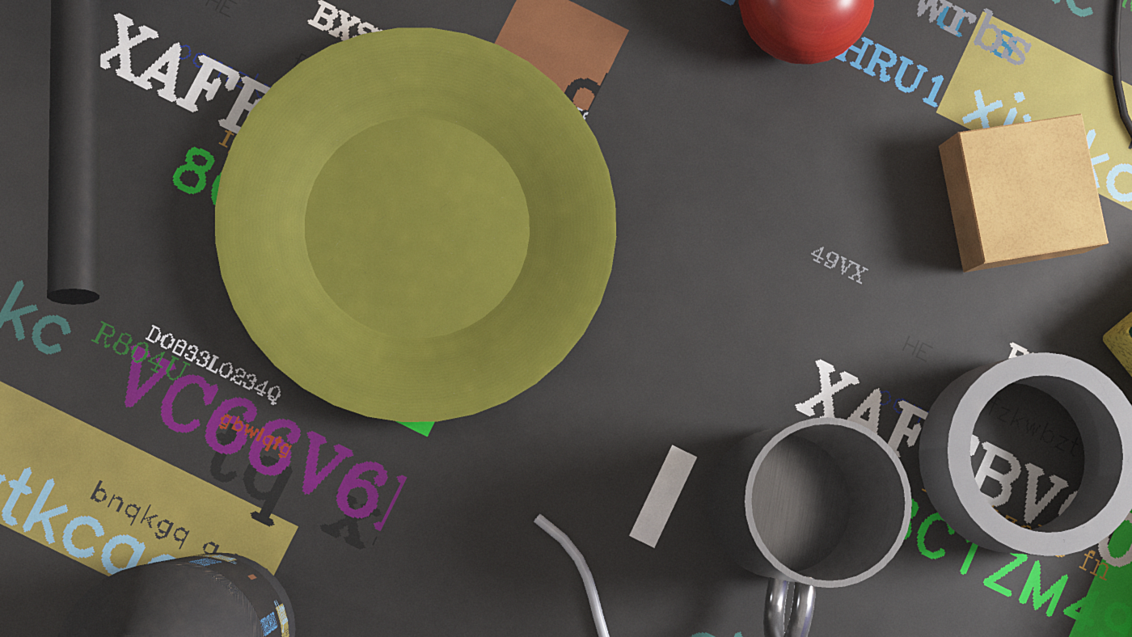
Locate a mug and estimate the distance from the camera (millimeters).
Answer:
(809, 511), 844 millimeters

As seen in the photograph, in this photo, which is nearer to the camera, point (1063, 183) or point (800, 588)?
point (800, 588)

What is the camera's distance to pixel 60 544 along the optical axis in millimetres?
816

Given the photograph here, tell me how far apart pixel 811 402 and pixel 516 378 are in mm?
152

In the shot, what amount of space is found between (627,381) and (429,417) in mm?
103

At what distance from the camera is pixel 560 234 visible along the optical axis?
84.4 centimetres

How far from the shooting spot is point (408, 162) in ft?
2.782

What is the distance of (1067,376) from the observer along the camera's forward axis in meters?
0.818

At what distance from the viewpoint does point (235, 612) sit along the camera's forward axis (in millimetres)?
634

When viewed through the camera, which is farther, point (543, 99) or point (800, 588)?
point (543, 99)

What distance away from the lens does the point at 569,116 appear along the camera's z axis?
0.844 m

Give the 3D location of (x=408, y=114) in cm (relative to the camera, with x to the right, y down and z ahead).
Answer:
(-8.0, -10.3, 85.0)

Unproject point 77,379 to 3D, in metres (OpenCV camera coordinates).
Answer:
(-0.240, 0.030, 0.826)

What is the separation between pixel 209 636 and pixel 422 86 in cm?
33.6

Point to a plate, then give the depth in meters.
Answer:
(415, 225), 0.844 meters

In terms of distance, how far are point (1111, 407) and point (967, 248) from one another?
0.350 feet

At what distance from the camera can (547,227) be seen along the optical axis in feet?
2.776

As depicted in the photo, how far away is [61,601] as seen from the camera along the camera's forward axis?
0.813 m
